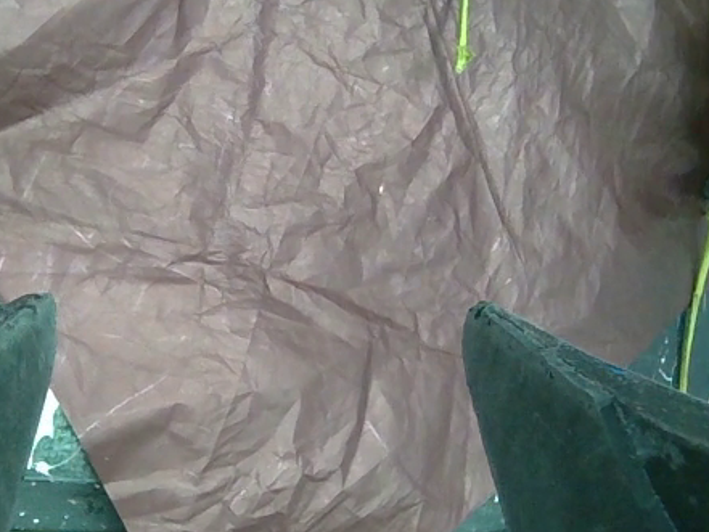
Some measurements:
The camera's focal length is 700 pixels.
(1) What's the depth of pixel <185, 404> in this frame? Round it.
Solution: about 0.31m
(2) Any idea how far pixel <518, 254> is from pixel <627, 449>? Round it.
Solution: about 0.36m
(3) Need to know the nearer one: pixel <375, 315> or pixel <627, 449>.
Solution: pixel <627, 449>
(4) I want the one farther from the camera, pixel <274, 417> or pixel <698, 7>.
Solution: pixel <698, 7>
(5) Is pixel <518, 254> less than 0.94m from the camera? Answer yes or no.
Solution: yes
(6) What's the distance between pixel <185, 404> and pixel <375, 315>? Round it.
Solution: about 0.12m
